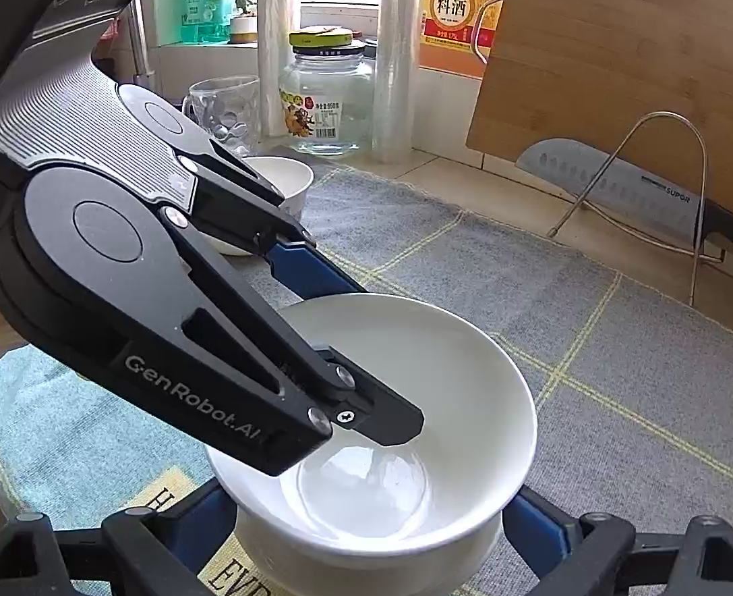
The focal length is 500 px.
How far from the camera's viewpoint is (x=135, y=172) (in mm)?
119

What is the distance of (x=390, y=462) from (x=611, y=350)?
0.222 m

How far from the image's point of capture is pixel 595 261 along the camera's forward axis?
0.417 metres

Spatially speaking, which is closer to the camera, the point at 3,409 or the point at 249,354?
the point at 249,354

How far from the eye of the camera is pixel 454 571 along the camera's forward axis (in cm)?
12.7

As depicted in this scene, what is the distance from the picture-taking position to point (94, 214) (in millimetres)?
91

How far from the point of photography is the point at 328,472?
0.555 ft

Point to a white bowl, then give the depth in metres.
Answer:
[454,393], 0.175 metres

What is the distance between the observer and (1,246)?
0.250 ft

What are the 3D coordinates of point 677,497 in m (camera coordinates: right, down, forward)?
(0.175, 0.105, 0.226)

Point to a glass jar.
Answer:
(326, 97)

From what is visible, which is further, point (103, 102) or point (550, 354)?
point (550, 354)

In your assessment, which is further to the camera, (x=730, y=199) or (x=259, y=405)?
(x=730, y=199)

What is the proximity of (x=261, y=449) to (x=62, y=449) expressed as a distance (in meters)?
0.209

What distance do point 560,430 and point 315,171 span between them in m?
0.372

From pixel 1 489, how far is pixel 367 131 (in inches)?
20.18

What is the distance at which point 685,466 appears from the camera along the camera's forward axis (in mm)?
243

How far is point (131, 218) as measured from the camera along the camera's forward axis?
4.00 inches

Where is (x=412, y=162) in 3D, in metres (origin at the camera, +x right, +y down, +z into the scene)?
(0.053, -0.160, 0.576)
